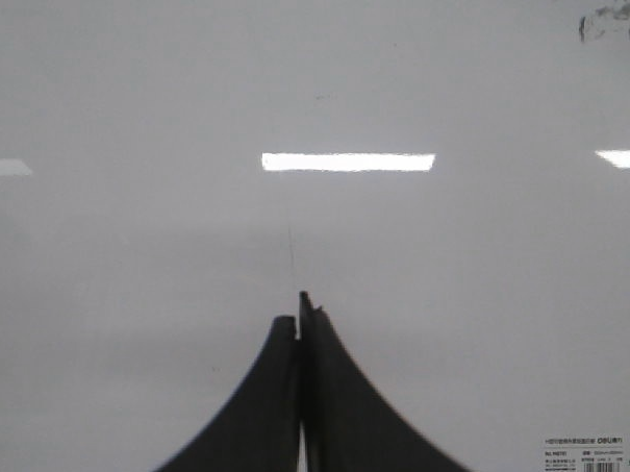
<question>Moving forward 58 millimetres along where it's aimed, does the hand stay short of the small printed label seen at x=584, y=454?</question>
<answer>Yes.</answer>
<question>Homework: in the wrist camera image, how far above or below the gripper axis is the small printed label seen at x=584, y=454 (millimeters)? Positive means up.</question>
<answer>-155</answer>
<question>So is the small printed label seen at x=584, y=454 left of the fingers, or right of them?</question>
<answer>right</answer>
